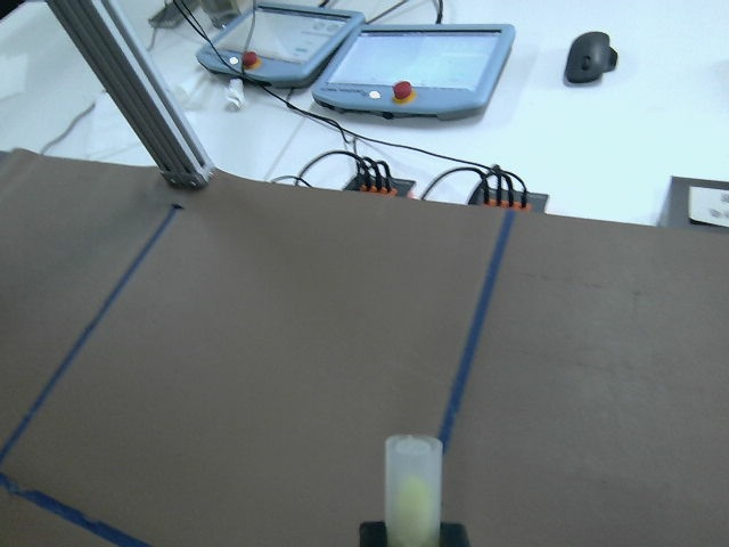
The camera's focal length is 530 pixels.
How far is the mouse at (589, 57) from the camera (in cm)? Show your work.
True size ≈ 7.6 cm
Edge pixels: (567, 57), (616, 57)
Size in the image = 616 − 567 = 49 px
Distance from the camera = focal length × true size ÷ size in the image = 530 × 7.6 ÷ 49 = 82.2 cm
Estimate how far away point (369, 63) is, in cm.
97.6
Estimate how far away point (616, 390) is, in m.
0.422
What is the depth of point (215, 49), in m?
1.114
